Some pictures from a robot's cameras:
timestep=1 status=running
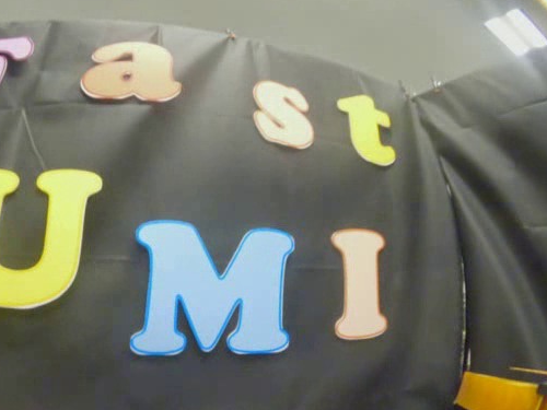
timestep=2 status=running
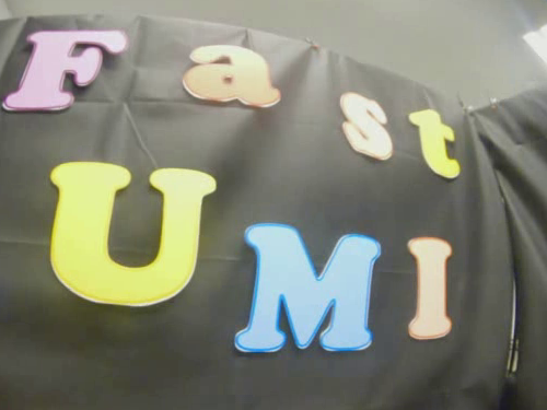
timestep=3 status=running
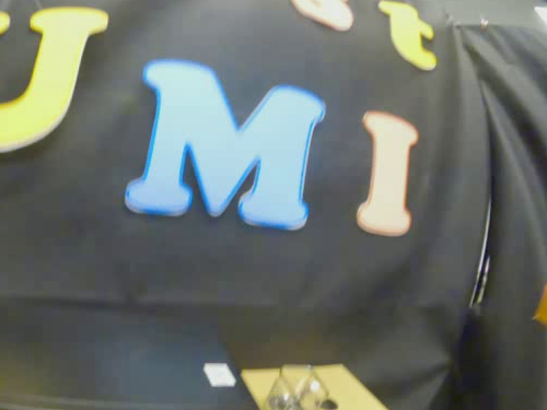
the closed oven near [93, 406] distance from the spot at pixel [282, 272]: 0.523 metres
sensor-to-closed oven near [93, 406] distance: 0.239 metres
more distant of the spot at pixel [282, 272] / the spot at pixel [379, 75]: The spot at pixel [379, 75]
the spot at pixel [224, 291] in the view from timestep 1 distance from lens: 0.742 metres
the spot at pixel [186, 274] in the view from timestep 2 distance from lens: 0.683 metres
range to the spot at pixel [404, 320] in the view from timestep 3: 0.936 metres
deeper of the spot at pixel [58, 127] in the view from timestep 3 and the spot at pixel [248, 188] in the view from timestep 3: The spot at pixel [248, 188] in the view from timestep 3
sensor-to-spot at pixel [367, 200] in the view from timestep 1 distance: 1.038 metres
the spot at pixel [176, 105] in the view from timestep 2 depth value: 0.831 metres
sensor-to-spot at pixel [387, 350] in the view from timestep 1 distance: 0.903 metres
